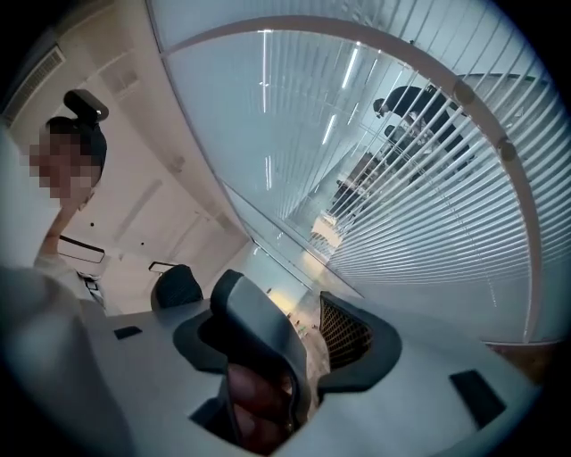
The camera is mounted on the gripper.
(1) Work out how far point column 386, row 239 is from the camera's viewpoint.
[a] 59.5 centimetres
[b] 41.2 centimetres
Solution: [b] 41.2 centimetres
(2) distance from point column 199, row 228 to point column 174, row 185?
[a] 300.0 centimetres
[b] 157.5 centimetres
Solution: [b] 157.5 centimetres
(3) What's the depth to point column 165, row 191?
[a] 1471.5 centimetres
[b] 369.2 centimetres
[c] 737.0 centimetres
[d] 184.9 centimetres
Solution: [d] 184.9 centimetres
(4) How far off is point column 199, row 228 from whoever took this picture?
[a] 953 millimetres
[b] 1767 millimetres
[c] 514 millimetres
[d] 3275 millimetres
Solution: [d] 3275 millimetres
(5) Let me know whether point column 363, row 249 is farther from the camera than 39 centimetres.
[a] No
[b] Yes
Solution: [b] Yes
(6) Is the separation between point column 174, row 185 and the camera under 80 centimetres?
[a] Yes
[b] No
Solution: [b] No
